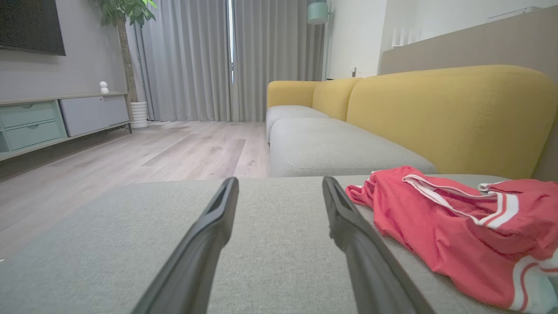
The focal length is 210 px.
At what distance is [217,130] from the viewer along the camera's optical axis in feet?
9.569

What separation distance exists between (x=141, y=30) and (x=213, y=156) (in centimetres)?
288.9

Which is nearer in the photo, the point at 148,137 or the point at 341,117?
the point at 341,117

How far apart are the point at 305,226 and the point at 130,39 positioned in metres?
4.190

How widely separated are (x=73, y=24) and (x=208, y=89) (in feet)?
5.826

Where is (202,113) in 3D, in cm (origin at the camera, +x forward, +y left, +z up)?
(368.7, 132.7, 92.2)

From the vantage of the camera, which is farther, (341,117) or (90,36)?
(90,36)

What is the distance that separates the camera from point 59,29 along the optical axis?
1868 mm

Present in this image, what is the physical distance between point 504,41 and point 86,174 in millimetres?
2449

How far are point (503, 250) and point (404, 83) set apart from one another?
3.436 feet

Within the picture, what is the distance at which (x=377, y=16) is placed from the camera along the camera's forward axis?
1.790m

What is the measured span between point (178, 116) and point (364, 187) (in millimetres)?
3906

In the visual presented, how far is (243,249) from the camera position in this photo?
273mm

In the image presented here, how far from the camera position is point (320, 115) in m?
1.927

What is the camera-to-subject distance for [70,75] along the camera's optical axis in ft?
6.968

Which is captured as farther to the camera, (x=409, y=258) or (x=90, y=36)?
(x=90, y=36)

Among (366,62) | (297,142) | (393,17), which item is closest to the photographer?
(297,142)

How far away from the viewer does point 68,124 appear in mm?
1740

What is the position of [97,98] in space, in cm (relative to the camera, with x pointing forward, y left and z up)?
(206.6, 182.1, 68.2)

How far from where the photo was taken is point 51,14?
1.776 meters

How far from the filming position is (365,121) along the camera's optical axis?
141.5 centimetres

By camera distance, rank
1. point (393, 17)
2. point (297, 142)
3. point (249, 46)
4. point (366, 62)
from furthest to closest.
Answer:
point (249, 46)
point (366, 62)
point (393, 17)
point (297, 142)

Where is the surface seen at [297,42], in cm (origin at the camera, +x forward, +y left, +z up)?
(343.5, -30.1, 201.5)
